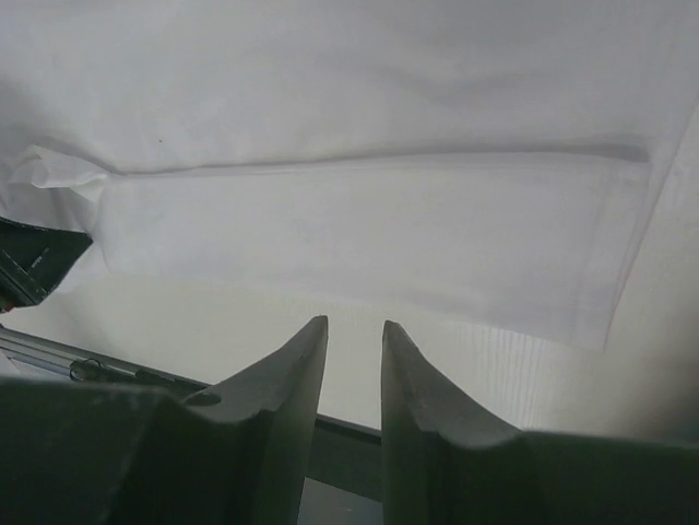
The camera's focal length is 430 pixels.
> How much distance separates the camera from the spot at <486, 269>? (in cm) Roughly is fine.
I'd estimate 27 centimetres.
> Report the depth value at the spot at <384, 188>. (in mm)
That's 256 millimetres.
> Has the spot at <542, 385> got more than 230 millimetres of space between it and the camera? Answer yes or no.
Yes
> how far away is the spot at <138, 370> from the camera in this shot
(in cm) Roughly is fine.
55 centimetres from the camera.
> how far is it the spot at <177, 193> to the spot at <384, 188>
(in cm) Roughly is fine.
16 centimetres or so.
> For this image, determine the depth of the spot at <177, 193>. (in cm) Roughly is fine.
The camera is 31 centimetres from the spot at <177, 193>.
